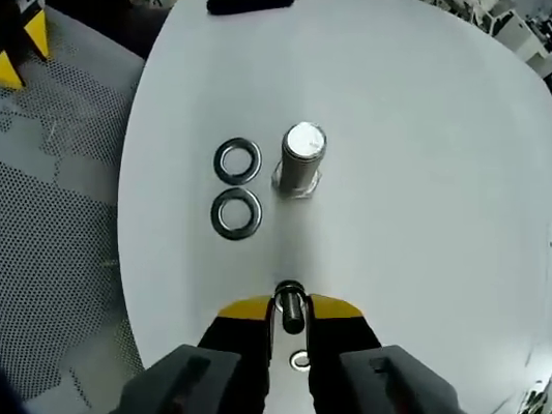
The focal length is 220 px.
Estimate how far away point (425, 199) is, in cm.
15.2
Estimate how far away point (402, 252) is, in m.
0.14
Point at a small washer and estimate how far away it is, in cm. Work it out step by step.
Location: (242, 144)
Edges: (220, 178), (254, 144)
Apparent span = √((254 − 220)² + (178 − 144)²) = 48 px
Physical span ≈ 3.6 cm
Distance from the camera = focal length × physical span ÷ apparent span = 220 × 3.6 ÷ 48 = 16.5 cm
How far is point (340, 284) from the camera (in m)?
0.14
